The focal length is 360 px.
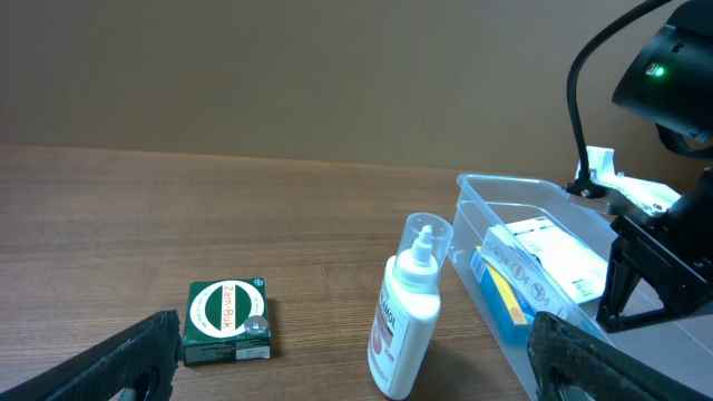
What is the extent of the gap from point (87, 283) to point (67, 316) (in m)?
0.038

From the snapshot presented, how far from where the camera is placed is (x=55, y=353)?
0.258 meters

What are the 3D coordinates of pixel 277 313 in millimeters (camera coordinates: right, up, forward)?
(-71, -100, 321)

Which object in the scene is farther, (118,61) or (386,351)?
(118,61)

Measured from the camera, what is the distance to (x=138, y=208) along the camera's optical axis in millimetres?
426

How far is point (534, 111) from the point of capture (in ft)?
2.074

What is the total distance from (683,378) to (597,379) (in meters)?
0.307

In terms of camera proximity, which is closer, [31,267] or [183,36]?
[31,267]

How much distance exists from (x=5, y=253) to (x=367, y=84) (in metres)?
0.468

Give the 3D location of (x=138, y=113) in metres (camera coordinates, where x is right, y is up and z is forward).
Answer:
(-0.320, 0.129, 0.523)

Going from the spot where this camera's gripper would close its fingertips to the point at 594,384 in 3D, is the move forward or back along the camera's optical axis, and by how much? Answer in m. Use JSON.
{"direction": "back", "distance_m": 0.025}

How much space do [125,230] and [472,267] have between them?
37.5cm

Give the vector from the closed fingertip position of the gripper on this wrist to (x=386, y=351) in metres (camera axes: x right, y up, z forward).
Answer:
(0.020, -0.070, 0.154)

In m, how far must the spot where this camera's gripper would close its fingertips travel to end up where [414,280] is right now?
0.132

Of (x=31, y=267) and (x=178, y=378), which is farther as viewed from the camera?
(x=31, y=267)

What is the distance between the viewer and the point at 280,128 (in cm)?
57.2

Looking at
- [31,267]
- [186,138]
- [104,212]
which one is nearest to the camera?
[31,267]

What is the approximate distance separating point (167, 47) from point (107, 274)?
1.040ft

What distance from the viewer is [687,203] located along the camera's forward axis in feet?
0.753

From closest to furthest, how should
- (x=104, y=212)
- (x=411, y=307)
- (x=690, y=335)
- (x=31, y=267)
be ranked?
(x=411, y=307)
(x=690, y=335)
(x=31, y=267)
(x=104, y=212)

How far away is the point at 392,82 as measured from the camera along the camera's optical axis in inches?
22.14

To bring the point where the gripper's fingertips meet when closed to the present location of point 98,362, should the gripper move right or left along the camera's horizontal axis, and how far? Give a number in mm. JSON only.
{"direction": "left", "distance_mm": 47}

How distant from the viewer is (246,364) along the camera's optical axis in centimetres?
27.3

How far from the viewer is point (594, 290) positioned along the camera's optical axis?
31.4 centimetres

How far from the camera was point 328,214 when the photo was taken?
1.570ft

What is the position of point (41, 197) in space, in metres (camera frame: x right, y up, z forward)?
(-0.369, 0.005, 0.417)

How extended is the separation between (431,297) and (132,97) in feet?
1.673
